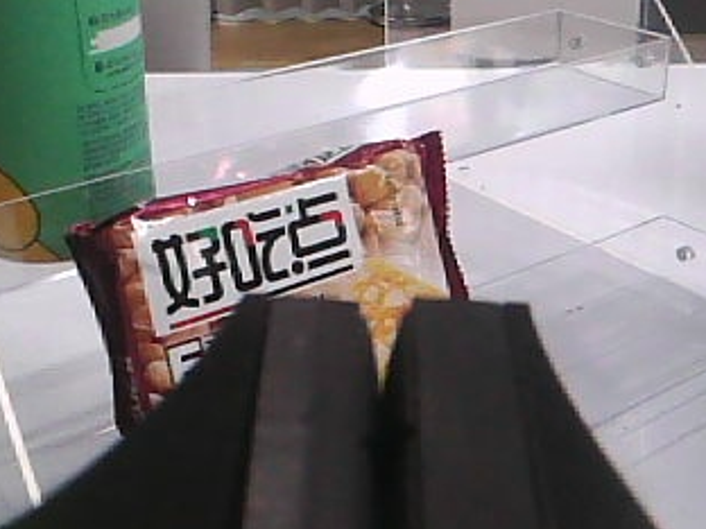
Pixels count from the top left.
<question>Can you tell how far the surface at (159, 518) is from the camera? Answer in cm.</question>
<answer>7.7</answer>
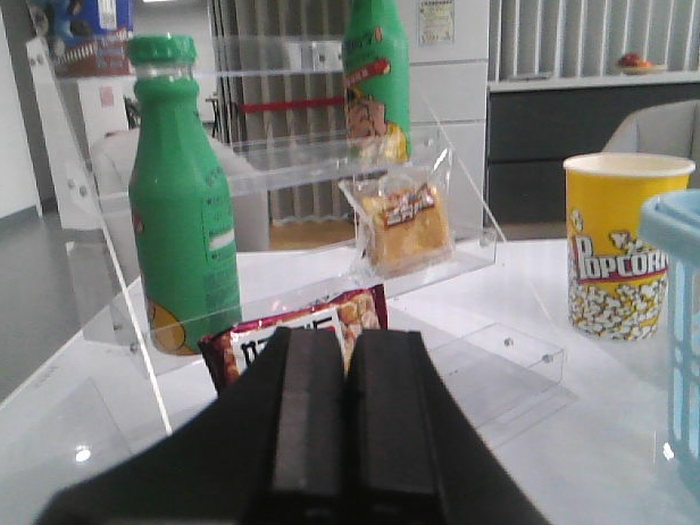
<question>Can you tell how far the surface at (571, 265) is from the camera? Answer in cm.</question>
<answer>60.6</answer>
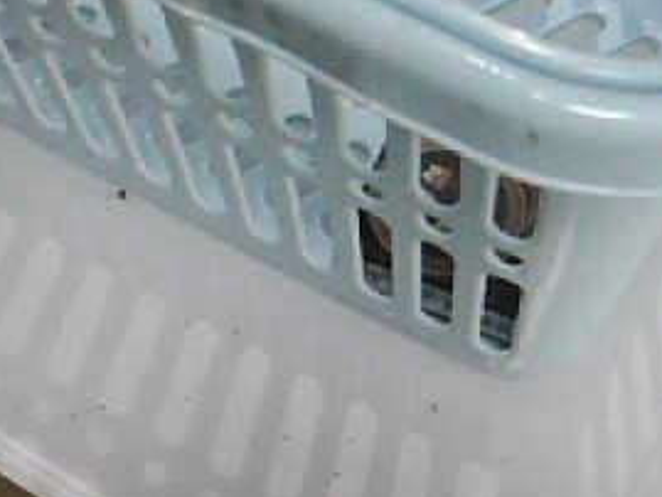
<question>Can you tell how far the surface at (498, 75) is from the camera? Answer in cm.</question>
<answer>20.1</answer>
